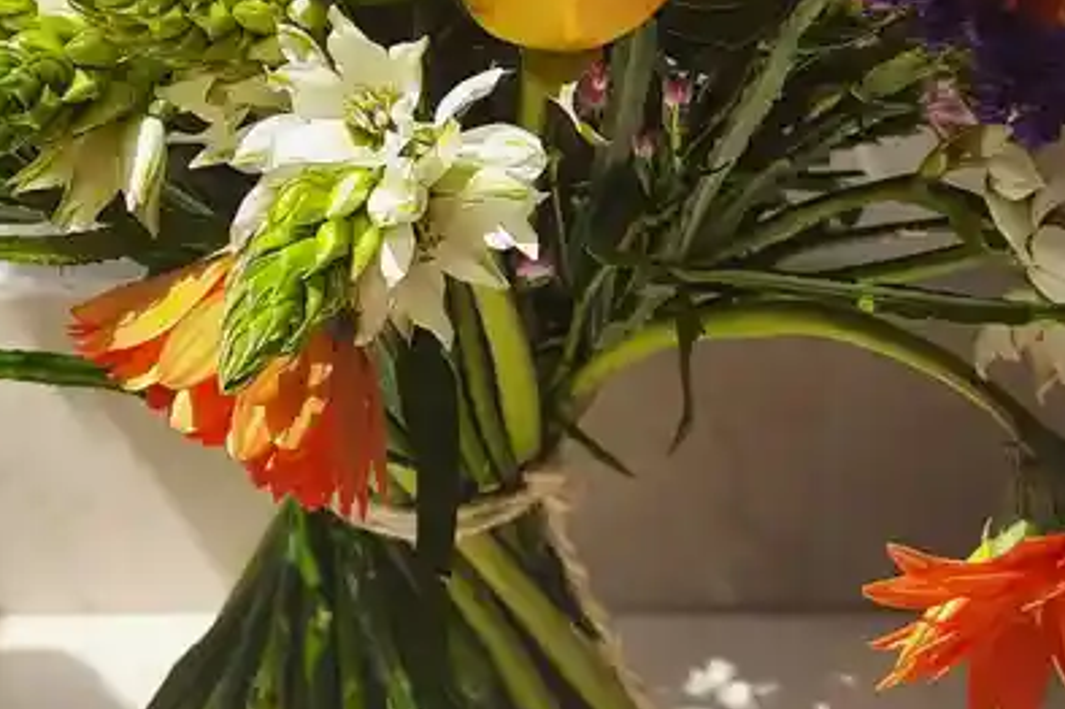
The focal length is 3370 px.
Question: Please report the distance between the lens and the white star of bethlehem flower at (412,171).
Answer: approx. 59.2 centimetres

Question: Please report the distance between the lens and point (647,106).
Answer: approx. 66.0 centimetres

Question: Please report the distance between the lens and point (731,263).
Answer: approx. 70.6 centimetres

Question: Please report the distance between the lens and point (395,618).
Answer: approx. 74.3 centimetres

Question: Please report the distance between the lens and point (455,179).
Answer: approx. 59.9 centimetres

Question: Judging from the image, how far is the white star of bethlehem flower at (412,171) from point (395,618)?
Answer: approx. 18.5 centimetres

